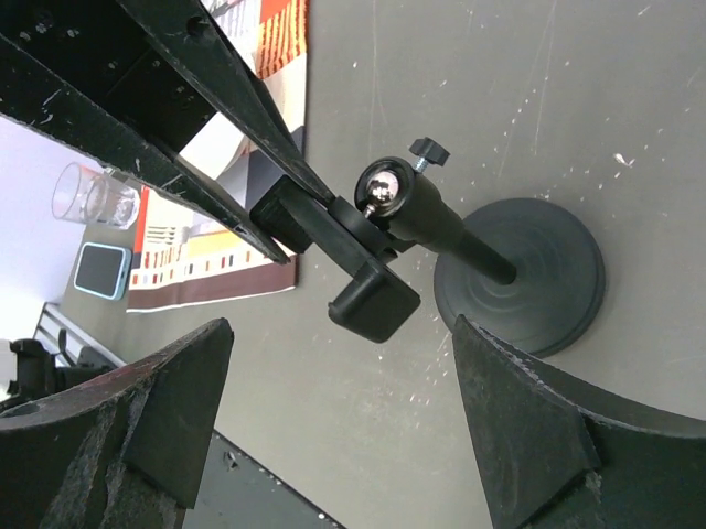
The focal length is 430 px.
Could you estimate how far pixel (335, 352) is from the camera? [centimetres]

37.9 centimetres.

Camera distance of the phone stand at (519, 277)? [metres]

0.285 metres.

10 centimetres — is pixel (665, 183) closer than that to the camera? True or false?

False.

